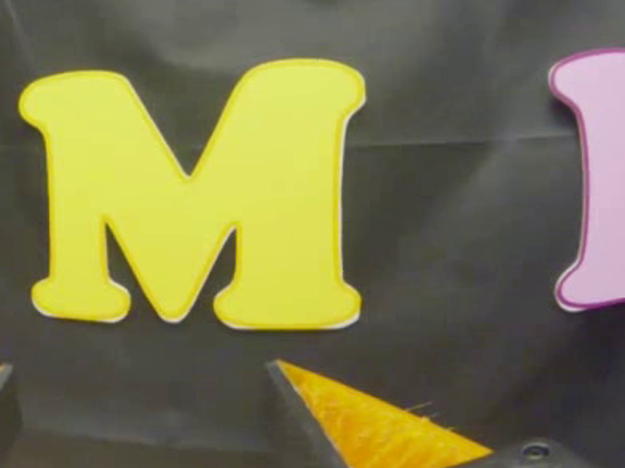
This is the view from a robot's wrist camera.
From the viewpoint of this photo, pixel (101, 451) is 52.4cm away.
The distance of pixel (101, 451) from pixel (35, 83) is about 48.5cm.
From the viewpoint of this photo, pixel (171, 85) is 44.2cm away.
Along the optical axis, pixel (429, 386) is offset behind pixel (35, 83) by 9.1cm.
